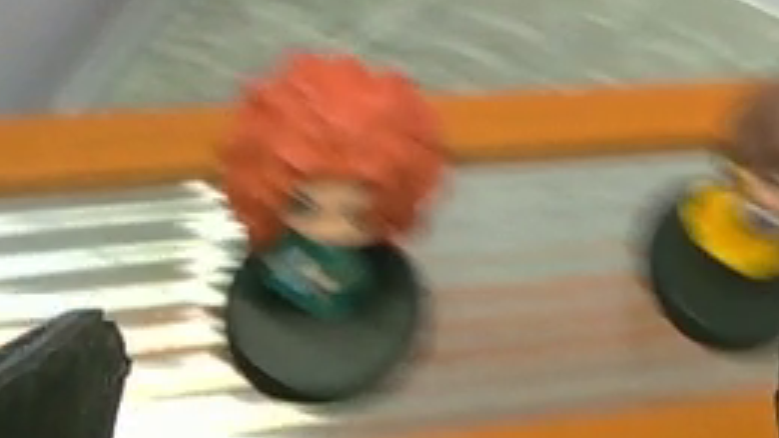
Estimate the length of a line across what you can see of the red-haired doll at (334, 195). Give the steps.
Physical span ≈ 7.3 cm
Edge pixels: (334, 55), (334, 397)
Apparent span = 397 - 55 = 342 px
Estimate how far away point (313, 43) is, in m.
0.65
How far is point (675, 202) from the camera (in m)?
0.29
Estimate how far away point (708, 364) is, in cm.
27.5
